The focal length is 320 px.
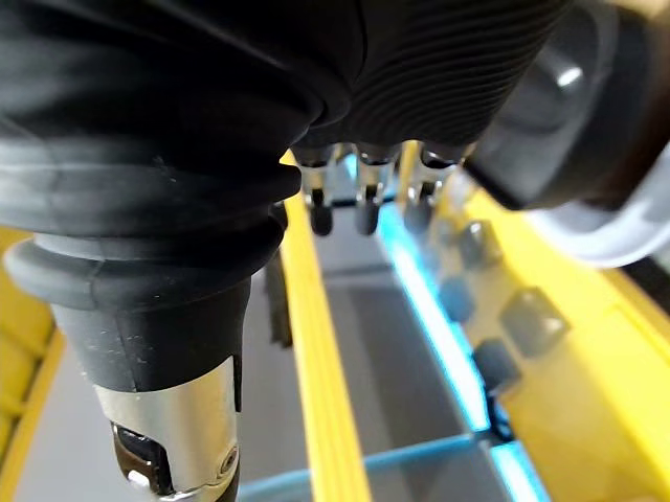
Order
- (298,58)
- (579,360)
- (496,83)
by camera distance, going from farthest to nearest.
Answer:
1. (579,360)
2. (496,83)
3. (298,58)

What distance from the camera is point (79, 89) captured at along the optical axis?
3.8 cm

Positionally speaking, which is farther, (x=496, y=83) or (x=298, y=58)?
(x=496, y=83)

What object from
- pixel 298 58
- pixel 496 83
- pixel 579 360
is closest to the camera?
pixel 298 58

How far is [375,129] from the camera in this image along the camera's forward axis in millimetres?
85

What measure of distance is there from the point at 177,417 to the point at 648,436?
2.099ft

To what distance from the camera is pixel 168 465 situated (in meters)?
0.084

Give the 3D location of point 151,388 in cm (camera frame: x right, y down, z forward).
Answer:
(-3.9, 2.7, 7.2)

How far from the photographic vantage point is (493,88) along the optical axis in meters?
0.072

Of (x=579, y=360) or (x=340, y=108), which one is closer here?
(x=340, y=108)

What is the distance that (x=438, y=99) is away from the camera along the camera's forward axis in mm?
75

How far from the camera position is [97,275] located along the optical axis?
0.052 metres

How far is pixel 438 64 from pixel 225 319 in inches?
2.77

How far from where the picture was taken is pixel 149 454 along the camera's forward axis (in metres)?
0.081

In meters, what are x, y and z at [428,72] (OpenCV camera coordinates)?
(0.021, -0.041, 0.067)

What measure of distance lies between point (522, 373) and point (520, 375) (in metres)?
0.012

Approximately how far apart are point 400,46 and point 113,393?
0.094 meters

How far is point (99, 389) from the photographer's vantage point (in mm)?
73

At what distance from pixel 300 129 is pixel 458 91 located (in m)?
0.038

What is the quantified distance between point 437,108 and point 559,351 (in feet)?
2.176

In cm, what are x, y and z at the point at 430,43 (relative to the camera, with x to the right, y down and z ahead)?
(1.9, -4.2, 6.0)

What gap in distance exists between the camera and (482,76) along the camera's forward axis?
0.069 m

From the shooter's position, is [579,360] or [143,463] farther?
[579,360]
